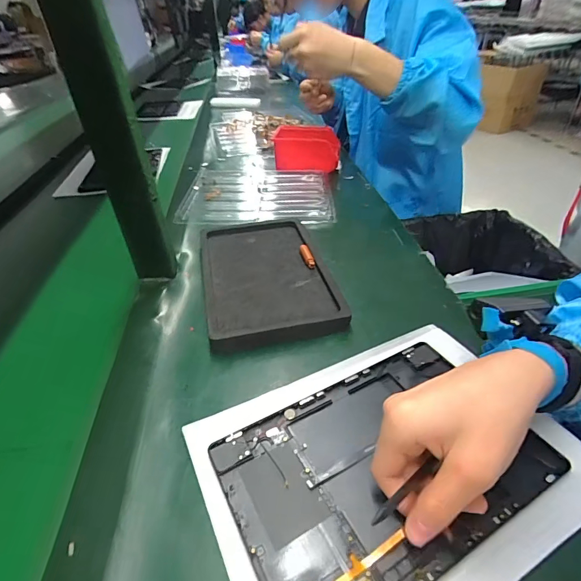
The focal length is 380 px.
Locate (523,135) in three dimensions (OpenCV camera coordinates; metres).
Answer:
(1.431, -0.951, 2.339)

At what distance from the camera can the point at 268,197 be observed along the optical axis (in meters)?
0.72

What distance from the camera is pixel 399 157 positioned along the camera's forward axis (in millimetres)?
893

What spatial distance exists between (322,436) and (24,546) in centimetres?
32.5

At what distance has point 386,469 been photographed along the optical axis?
260 mm

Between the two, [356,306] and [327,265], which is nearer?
[356,306]

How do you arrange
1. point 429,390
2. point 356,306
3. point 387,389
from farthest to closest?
point 356,306
point 387,389
point 429,390

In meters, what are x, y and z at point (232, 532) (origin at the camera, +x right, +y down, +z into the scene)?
(-0.040, 0.167, 0.263)

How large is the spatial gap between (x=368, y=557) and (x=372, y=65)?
0.70 metres

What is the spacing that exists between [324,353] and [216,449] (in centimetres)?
14.4

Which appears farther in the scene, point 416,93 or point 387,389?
point 416,93

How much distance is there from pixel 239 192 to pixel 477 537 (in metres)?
0.64

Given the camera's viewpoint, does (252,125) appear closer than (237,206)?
No

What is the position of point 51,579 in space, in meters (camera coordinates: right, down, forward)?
(-0.154, 0.186, 0.245)

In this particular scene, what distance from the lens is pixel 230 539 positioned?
26.0 centimetres

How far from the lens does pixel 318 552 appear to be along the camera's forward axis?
253 millimetres

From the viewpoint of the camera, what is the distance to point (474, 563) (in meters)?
0.24

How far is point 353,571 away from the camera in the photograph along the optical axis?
0.24 metres

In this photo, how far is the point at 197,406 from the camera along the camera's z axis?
0.35 m

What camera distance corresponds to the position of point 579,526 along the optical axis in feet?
0.84

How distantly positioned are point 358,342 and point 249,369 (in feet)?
0.39

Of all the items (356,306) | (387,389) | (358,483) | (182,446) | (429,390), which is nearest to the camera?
(429,390)

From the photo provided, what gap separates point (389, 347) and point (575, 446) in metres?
0.17
